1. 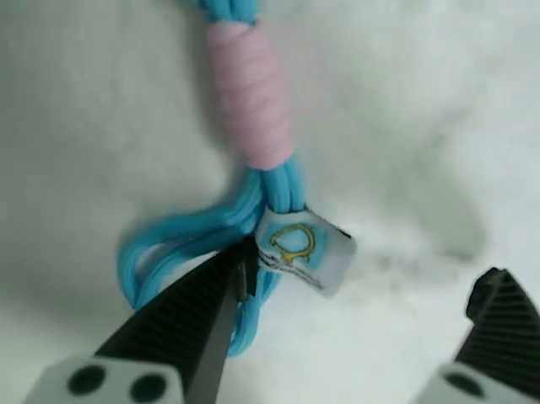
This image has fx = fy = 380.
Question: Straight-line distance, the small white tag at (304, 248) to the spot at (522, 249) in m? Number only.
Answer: 0.087

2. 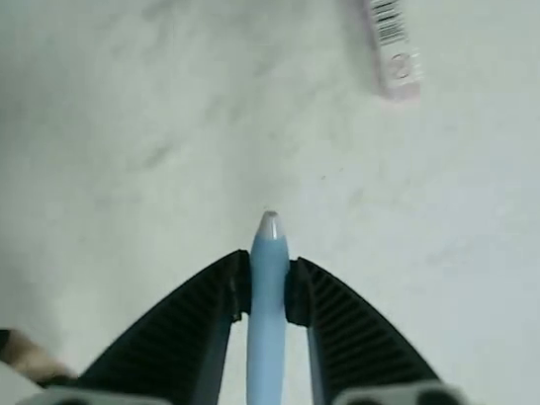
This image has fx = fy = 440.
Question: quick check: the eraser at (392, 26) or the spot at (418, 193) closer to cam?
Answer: eraser at (392, 26)

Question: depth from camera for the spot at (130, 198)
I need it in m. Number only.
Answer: 0.227

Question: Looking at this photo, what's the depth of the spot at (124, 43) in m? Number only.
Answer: 0.200

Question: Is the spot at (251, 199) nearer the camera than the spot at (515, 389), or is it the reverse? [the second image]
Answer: spot at (251, 199)

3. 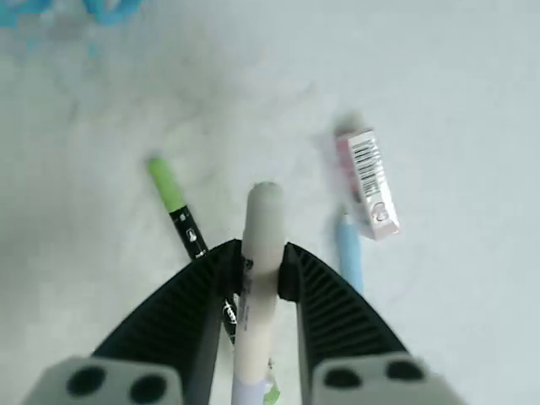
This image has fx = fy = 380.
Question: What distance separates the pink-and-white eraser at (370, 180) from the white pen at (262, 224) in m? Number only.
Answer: 0.094

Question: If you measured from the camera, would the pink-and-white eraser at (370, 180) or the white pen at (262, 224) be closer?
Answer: white pen

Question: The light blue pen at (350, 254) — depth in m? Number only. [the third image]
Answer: 0.208

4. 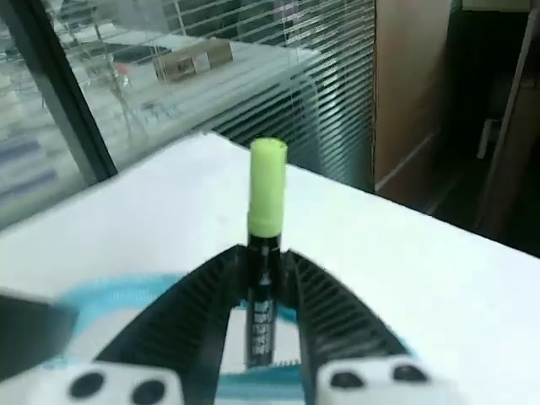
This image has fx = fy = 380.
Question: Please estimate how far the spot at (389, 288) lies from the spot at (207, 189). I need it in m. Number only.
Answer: 0.268

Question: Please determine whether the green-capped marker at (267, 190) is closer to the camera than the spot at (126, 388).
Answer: No

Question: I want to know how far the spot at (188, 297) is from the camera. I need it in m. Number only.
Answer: 0.105

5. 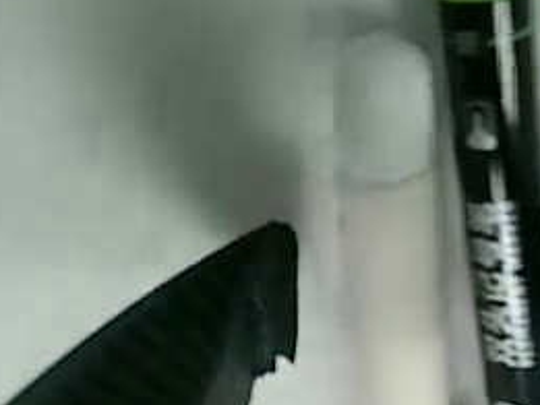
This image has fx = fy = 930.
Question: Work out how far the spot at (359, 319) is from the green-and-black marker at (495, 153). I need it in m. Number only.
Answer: 0.034

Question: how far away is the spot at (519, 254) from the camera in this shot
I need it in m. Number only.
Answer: 0.130

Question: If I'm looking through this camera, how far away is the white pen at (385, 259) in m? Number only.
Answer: 0.134

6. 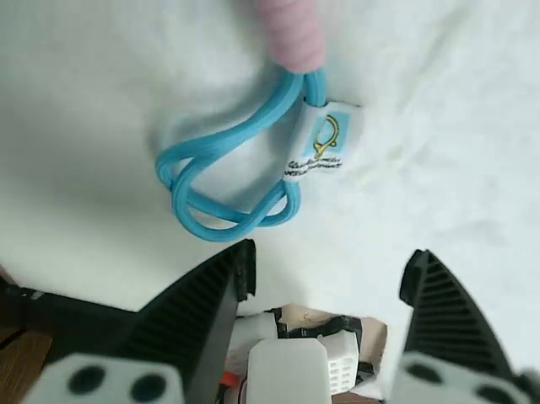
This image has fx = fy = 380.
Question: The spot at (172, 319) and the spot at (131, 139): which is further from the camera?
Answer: spot at (131, 139)

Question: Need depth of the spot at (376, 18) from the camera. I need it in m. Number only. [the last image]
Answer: 0.123

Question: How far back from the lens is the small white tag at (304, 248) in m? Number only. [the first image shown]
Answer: 0.137

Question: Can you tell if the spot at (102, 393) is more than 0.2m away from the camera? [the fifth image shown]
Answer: No

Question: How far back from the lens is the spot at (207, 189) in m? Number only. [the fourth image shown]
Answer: 0.507

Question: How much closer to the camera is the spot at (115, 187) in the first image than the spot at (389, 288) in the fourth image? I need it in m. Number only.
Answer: 0.209

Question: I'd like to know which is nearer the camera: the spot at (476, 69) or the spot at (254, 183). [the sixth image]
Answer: spot at (476, 69)

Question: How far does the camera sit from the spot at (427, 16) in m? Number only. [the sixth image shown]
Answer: 0.122

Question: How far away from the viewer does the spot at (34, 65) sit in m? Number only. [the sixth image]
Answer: 0.133

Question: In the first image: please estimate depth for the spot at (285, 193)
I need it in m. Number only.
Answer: 0.138

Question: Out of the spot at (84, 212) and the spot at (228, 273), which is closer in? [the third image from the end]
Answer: spot at (228, 273)

